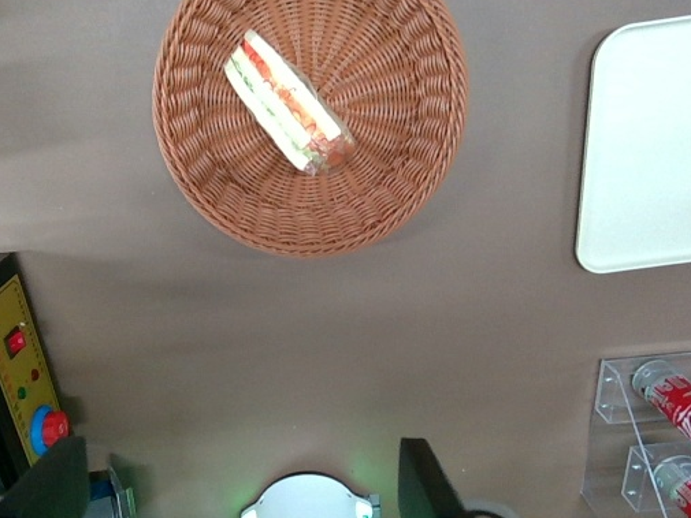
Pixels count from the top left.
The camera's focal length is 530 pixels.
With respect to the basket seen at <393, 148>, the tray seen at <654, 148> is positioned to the right in the frame.
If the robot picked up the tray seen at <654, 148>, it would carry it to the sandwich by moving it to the left in the frame.
